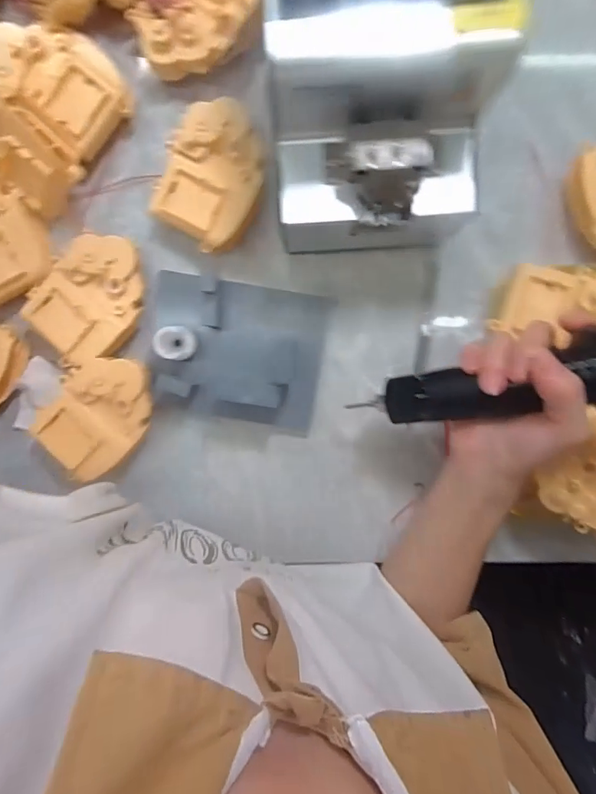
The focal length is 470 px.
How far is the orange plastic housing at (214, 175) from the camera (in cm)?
35.4
